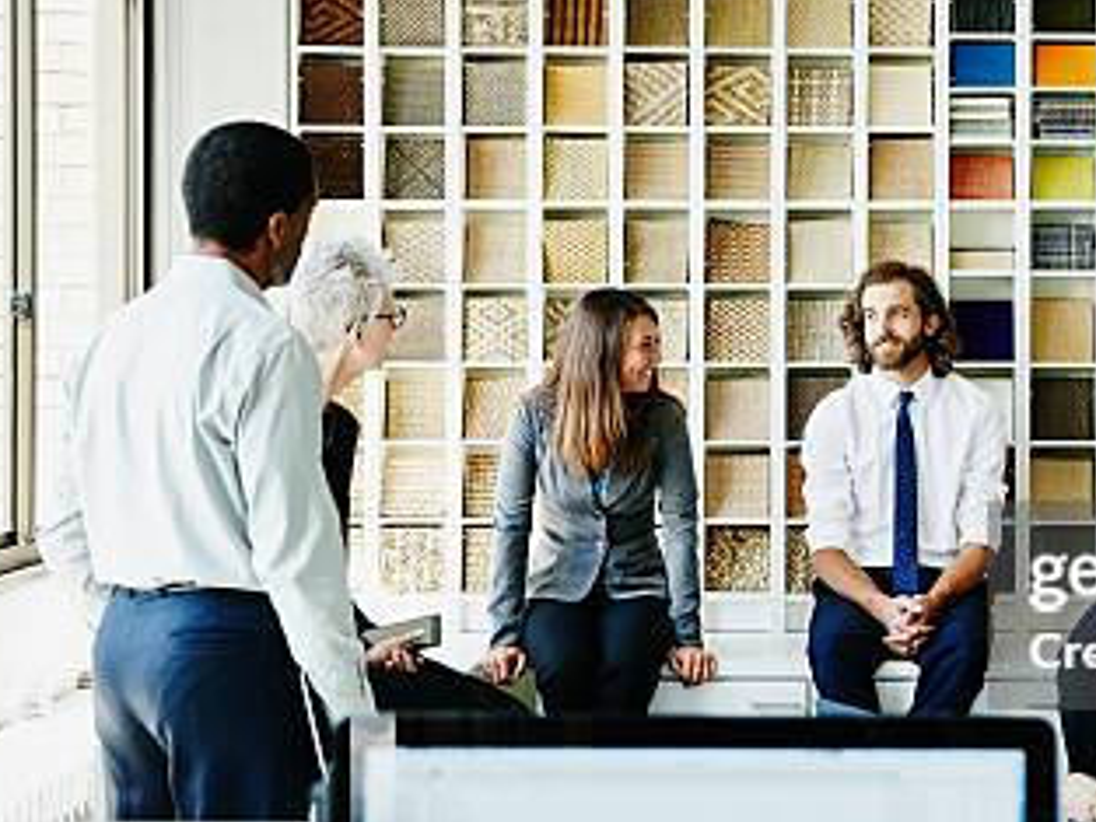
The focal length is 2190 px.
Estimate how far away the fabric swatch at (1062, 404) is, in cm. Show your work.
Edge pixels: (1062, 376), (1062, 441)
True span ≈ 18.7 cm
Span in the image = 441 - 376 = 65 px
Distance = focal length × true span / span in the image = 2190 × 18.7 / 65 = 630.0 cm
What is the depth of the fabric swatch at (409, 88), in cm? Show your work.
Edge pixels: (412, 57), (412, 125)
True span ≈ 19.9 cm
Span in the image = 125 - 57 = 68 px
Distance = focal length × true span / span in the image = 2190 × 19.9 / 68 = 640.9 cm
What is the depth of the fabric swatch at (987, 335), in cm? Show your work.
Edge pixels: (983, 299), (983, 362)
True span ≈ 18.2 cm
Span in the image = 362 - 299 = 63 px
Distance = focal length × true span / span in the image = 2190 × 18.2 / 63 = 632.7 cm
